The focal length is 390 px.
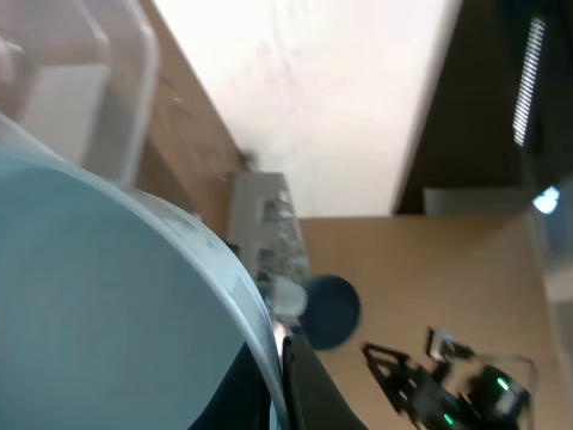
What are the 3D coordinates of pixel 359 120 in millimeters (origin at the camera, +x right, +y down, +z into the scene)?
(135, -176, 723)

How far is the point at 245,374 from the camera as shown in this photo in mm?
71

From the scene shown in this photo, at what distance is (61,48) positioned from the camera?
25.7 cm

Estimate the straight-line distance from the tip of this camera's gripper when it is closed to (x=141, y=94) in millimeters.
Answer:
213

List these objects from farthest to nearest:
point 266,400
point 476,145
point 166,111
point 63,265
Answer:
point 476,145
point 166,111
point 63,265
point 266,400

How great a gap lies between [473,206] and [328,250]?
0.46 meters

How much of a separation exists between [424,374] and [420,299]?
25.33 inches

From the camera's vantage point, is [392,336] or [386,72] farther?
[392,336]

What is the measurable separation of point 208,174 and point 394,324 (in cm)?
76.0

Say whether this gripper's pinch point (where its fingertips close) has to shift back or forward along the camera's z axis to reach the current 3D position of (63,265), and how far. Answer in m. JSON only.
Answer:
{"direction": "forward", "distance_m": 0.022}

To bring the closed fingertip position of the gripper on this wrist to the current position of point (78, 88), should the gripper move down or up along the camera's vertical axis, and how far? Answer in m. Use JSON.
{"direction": "up", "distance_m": 0.119}

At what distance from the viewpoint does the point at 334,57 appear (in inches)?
22.24

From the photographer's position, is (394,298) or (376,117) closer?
(376,117)

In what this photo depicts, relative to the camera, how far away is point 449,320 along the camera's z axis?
1.11 metres

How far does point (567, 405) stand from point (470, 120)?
79.1cm

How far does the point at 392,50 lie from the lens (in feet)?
1.81

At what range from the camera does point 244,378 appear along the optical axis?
0.07 metres

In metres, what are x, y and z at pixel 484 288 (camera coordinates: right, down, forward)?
(0.568, 0.211, 1.124)

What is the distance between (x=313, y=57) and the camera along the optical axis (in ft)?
1.85

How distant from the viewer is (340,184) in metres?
1.02

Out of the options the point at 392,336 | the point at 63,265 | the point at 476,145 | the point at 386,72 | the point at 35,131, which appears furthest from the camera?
the point at 392,336

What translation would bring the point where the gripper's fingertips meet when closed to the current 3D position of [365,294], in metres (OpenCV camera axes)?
(0.241, 0.204, 1.075)

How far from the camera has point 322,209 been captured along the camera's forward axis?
47.57 inches

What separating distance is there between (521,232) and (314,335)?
0.69m

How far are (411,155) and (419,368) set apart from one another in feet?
1.57

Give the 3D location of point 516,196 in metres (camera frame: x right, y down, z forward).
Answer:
(0.702, -0.057, 1.196)

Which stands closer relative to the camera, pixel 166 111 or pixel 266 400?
pixel 266 400
